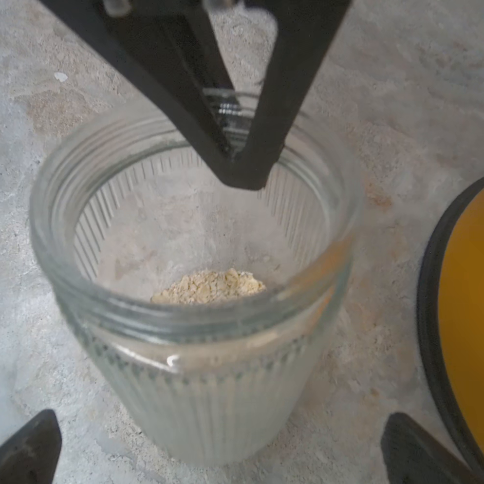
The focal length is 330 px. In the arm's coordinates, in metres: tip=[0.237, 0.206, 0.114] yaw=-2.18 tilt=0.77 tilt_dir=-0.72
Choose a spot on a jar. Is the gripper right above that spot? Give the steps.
Jar: pixel (136, 218)
Going straight down, the gripper lands at: (205, 385)
Gap right in the image ≈ -0.048 m
Gap up in the image ≈ 0.096 m
Image right, in the arm's axes = (cos(yaw), sin(yaw)) = (cos(-2.18), sin(-2.18)) = (-0.572, -0.820)
Image up, in the arm's axes = (-sin(yaw), cos(yaw)) = (0.820, -0.572)
Move = gap right × image right + gap up × image up = -0.048 × (-0.572, -0.820) + 0.096 × (0.820, -0.572) = (0.106, -0.016) m
Goal = tip + move = (0.237, 0.206) + (0.106, -0.016) = (0.343, 0.190) m
Length of the move = √(0.106² + (-0.016)²) = 0.107 m
Lined up (within 0.02 m)? 0.107 ≥ 0.02, so no
